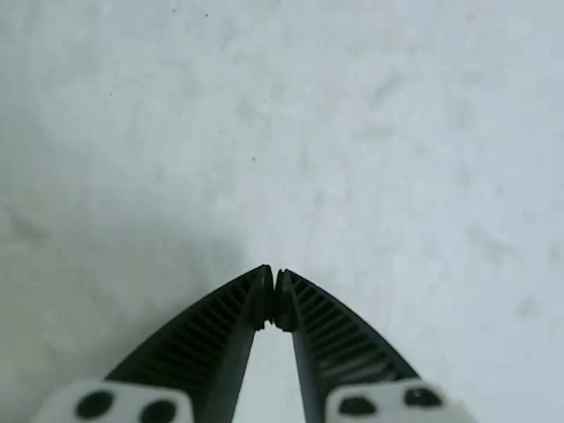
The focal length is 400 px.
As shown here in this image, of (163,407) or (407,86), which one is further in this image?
(407,86)

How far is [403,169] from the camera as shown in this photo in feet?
0.636

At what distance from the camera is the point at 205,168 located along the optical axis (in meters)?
0.167

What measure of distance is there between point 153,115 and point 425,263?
0.139m

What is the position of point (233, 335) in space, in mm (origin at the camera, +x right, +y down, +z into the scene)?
(-11, 32, 99)

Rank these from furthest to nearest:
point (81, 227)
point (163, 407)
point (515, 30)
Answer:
point (515, 30)
point (81, 227)
point (163, 407)

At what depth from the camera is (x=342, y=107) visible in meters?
0.189

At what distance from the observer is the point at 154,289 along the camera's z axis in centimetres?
15.5

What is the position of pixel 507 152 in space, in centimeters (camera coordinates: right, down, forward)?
(12.1, -2.8, 21.2)

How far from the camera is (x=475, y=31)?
21.6 cm

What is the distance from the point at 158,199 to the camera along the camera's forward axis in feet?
0.525

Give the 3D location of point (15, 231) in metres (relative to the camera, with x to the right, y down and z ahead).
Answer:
(-0.094, 0.009, 0.144)

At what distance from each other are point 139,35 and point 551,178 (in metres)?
0.219

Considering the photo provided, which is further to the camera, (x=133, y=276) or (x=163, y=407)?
(x=133, y=276)

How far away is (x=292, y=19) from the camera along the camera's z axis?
186mm

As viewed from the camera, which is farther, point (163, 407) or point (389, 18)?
point (389, 18)

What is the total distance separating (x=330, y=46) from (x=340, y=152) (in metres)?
0.051

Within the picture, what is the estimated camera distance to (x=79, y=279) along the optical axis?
0.483 feet

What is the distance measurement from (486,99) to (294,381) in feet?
0.563

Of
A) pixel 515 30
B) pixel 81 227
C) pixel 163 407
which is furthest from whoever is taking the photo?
pixel 515 30

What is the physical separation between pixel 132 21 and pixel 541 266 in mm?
229

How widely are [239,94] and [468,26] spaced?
0.134 meters

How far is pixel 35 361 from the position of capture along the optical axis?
139mm
